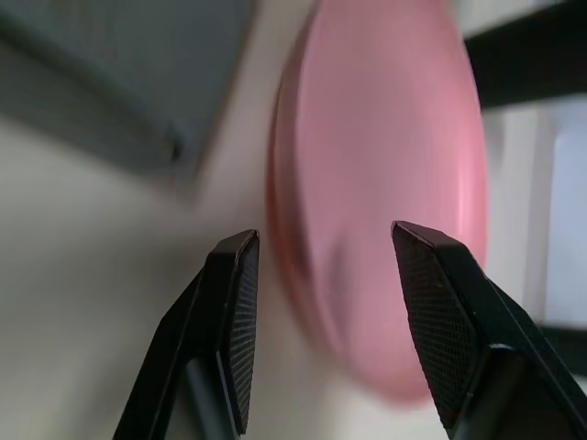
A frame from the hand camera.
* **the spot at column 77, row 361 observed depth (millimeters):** 83
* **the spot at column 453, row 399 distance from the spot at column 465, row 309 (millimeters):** 18
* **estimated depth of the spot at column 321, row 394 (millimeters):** 129
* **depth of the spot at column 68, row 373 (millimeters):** 81
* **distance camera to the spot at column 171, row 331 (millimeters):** 64
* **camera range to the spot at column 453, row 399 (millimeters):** 66
